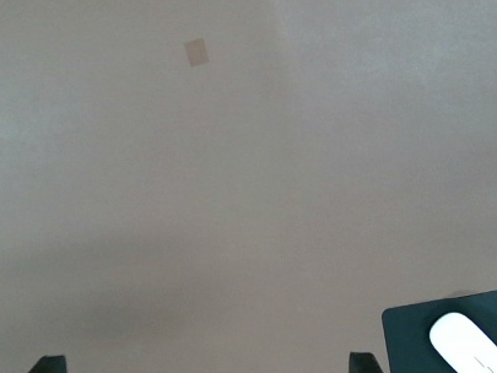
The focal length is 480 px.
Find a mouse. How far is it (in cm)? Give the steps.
Location: (470, 350)
Endpoints: (451, 367), (484, 334)
Span in the image = sqrt((484 - 451)^2 + (367 - 334)^2) = 47 px
True span ≈ 5.8 cm
Distance from the camera = focal length * true span / span in the image = 480 * 5.8 / 47 = 59.2 cm
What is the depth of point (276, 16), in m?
0.570
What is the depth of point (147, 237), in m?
0.601
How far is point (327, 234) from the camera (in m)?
0.598
